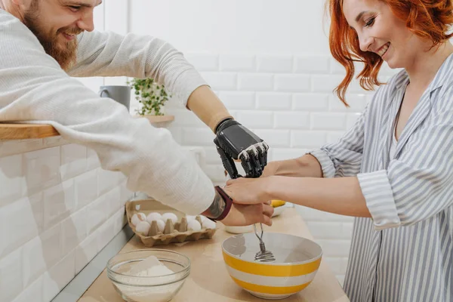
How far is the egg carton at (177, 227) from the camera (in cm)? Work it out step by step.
Edge pixels: (128, 201), (209, 238)
True span: about 31.8 cm
Apparent span = sqrt((209 - 128)^2 + (238 - 201)^2) = 89 px
Focal length: about 430 px
Depth = focal length * true span / apparent span = 430 * 31.8 / 89 = 153.6 cm
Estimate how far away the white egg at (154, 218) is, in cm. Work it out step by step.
Edge pixels: (146, 220), (161, 215)
True span: about 5.6 cm
Apparent span = sqrt((161 - 146)^2 + (220 - 215)^2) = 16 px
Depth = focal length * true span / apparent span = 430 * 5.6 / 16 = 150.5 cm
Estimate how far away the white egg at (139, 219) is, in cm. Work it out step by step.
Edge pixels: (130, 222), (145, 214)
True span: about 6.0 cm
Apparent span = sqrt((145 - 130)^2 + (222 - 214)^2) = 17 px
Depth = focal length * true span / apparent span = 430 * 6.0 / 17 = 151.8 cm
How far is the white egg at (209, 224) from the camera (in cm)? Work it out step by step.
Edge pixels: (201, 220), (215, 227)
True span: about 5.6 cm
Apparent span = sqrt((215 - 201)^2 + (227 - 220)^2) = 16 px
Depth = focal length * true span / apparent span = 430 * 5.6 / 16 = 150.5 cm
